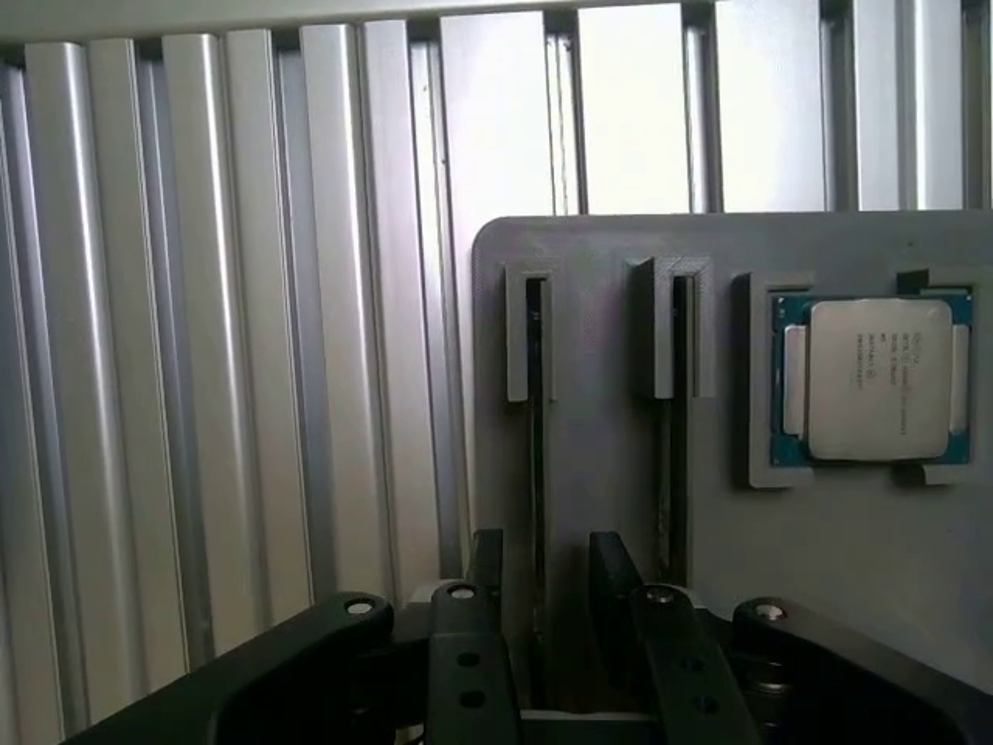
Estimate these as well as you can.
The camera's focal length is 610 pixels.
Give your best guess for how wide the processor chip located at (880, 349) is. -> 3.7 cm
